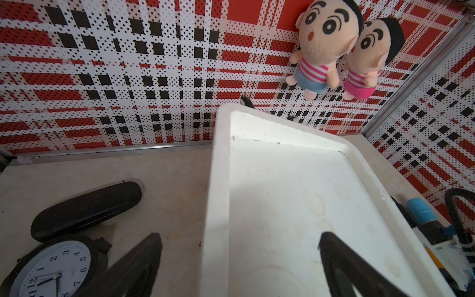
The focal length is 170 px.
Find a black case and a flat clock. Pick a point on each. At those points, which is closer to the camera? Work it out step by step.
Black case: pixel (85, 205), depth ≈ 29.4 cm
Flat clock: pixel (51, 272), depth ≈ 23.5 cm
Comparison: 23.5 < 29.4
Closer to the camera: flat clock
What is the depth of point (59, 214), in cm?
27.7
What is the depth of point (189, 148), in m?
0.485
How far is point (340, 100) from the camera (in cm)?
60.0
